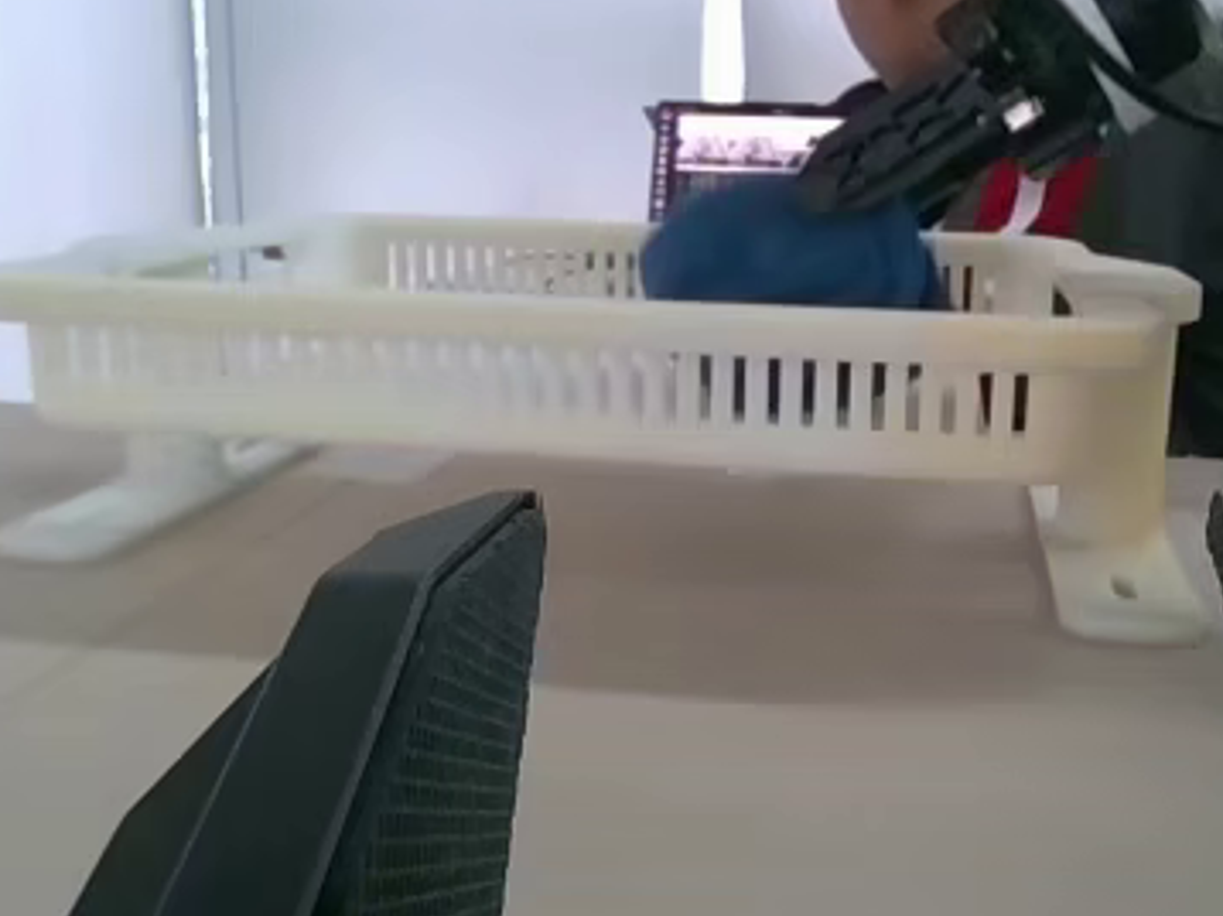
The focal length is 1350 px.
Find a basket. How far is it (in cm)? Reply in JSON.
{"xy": [476, 336], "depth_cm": 36.8}
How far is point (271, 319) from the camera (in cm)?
37.4
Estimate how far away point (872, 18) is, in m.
0.92
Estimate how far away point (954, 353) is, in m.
0.35
